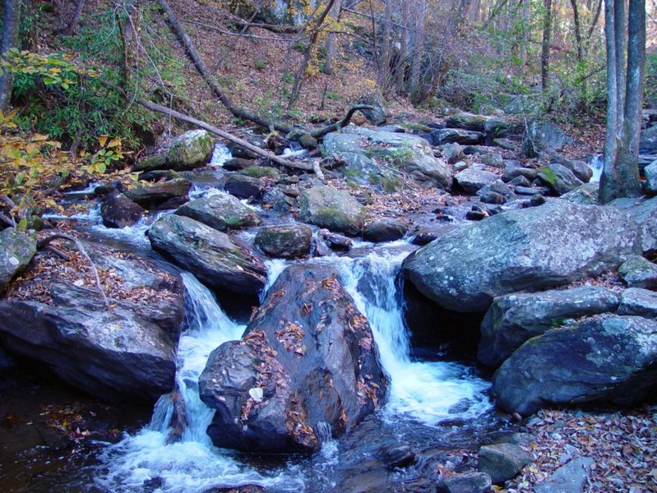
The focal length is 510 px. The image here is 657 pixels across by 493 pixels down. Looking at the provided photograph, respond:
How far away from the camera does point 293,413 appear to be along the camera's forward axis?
5348 mm

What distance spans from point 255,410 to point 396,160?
9.12 metres

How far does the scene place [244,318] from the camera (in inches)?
302

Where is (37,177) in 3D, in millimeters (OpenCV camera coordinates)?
(-3746, -894, 6566)

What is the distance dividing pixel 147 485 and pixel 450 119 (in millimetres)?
17302

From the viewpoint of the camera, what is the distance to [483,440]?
5.34 metres

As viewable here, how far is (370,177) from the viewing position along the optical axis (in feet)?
40.6

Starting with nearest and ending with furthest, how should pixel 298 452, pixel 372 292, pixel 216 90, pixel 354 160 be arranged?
pixel 298 452, pixel 372 292, pixel 354 160, pixel 216 90

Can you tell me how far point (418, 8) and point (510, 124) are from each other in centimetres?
758

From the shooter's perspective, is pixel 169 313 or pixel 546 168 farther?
pixel 546 168

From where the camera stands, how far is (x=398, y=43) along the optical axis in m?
24.3

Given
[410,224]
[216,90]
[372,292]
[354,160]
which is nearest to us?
[372,292]

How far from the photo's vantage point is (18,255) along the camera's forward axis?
617 centimetres

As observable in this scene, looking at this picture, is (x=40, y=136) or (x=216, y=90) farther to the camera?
(x=216, y=90)

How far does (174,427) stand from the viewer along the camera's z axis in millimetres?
5688

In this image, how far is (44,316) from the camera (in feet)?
19.4

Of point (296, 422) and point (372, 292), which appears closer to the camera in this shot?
point (296, 422)

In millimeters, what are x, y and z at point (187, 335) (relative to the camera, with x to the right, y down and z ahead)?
(-1936, 1228, 7023)

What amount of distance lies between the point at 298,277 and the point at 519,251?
2.92 m

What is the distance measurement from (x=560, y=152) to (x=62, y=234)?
47.6 feet

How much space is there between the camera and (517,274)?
259 inches

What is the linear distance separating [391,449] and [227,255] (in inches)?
150

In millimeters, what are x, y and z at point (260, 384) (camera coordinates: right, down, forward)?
(-732, 1476, 5469)
